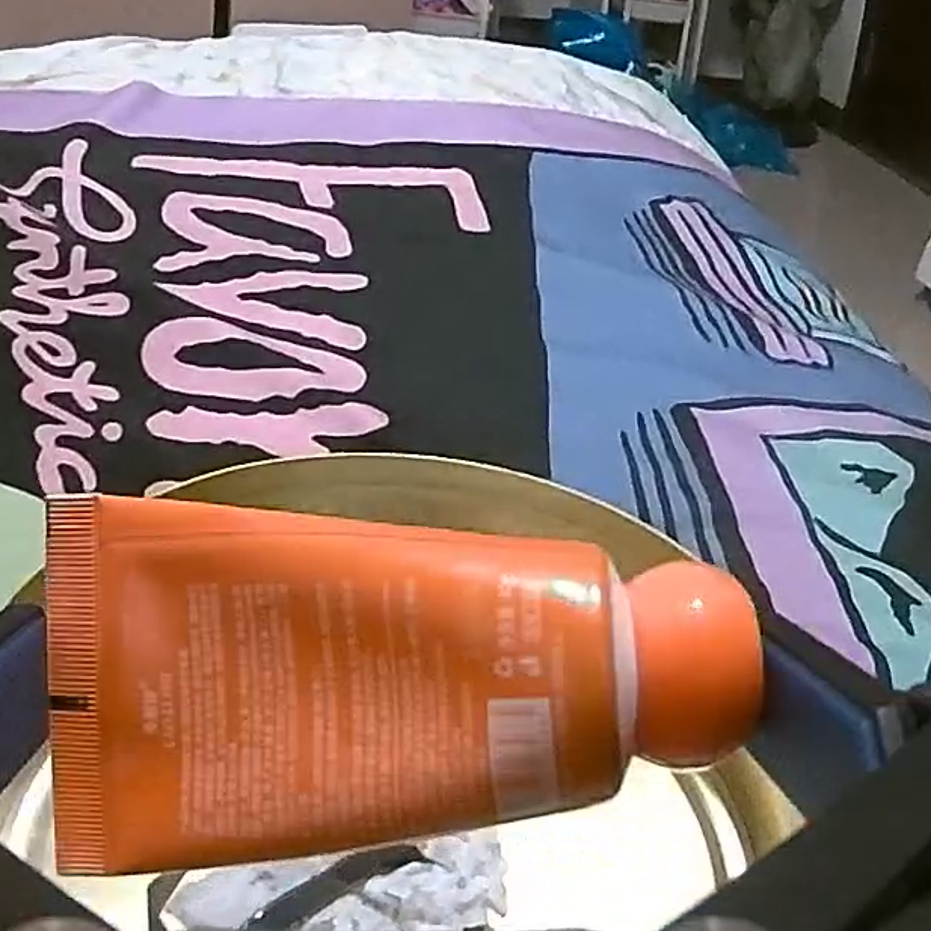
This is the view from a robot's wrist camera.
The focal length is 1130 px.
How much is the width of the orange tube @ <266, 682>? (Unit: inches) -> 1.4 in
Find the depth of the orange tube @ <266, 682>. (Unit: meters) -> 0.117 m
